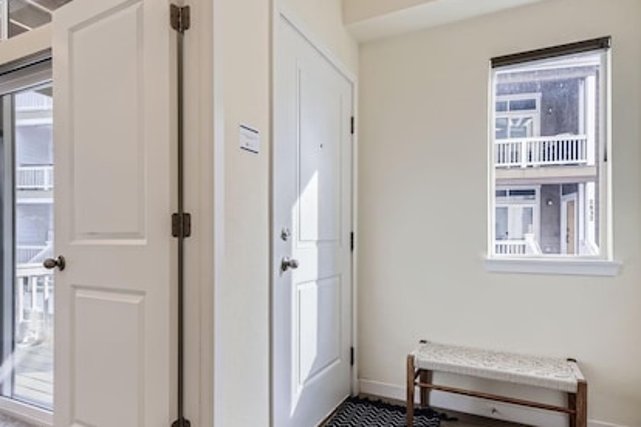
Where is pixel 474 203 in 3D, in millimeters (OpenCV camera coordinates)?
(917, -50, 2462)

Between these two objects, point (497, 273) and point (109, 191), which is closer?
point (109, 191)

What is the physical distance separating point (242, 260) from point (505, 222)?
167 centimetres

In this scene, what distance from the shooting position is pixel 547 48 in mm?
2367

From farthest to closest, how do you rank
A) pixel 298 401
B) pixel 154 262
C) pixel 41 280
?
pixel 41 280 > pixel 298 401 > pixel 154 262

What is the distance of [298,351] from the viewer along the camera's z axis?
6.55 feet

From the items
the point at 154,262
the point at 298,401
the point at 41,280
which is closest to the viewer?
the point at 154,262

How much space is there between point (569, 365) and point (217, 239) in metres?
1.93

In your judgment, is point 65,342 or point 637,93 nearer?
point 65,342

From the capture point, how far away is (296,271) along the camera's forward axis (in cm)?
200

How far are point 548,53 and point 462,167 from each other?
0.75 metres

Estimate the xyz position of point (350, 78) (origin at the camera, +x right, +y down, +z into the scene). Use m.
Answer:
(0.19, -0.86, 2.68)

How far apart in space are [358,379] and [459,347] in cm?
72

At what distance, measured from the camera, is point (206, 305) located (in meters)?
1.39

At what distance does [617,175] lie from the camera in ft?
7.09

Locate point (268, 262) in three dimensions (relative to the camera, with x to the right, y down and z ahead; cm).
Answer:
(-23, 22, 176)

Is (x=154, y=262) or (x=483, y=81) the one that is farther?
(x=483, y=81)

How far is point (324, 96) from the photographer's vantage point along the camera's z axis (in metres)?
2.35

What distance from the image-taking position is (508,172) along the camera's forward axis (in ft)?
8.09

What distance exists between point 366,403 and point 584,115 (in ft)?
6.95

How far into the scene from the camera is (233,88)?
1563mm

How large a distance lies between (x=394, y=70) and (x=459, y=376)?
77.7 inches

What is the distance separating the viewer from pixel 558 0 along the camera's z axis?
2362 millimetres
